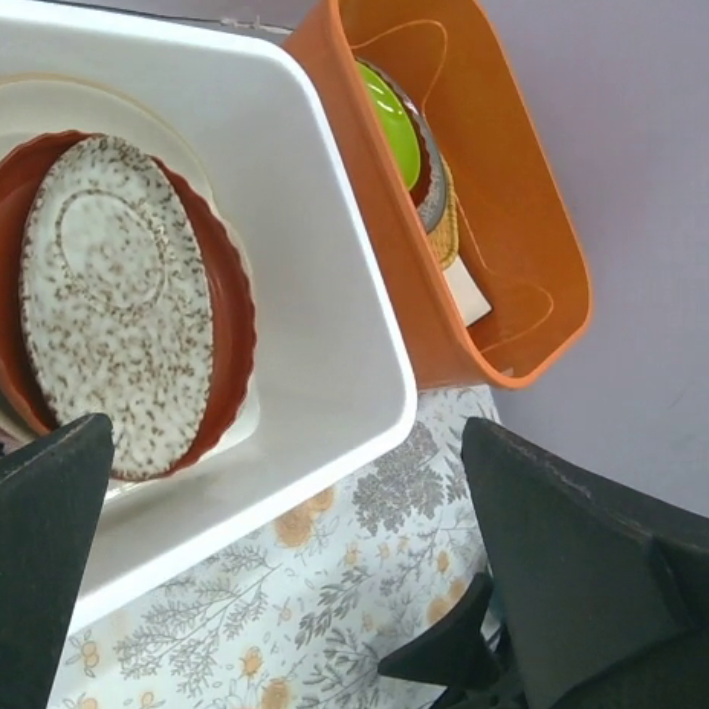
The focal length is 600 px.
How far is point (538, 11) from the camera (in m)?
0.659
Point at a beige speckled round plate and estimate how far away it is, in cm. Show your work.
Position in the image: (112, 283)
Edge pixels: (116, 138), (116, 469)
Apparent size = 469 − 138 = 331 px
Real size ≈ 16.9 cm
Depth = focal length × real size ÷ apparent size = 600 × 16.9 ÷ 331 = 30.6 cm
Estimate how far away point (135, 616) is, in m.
0.422
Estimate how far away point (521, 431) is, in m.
0.805
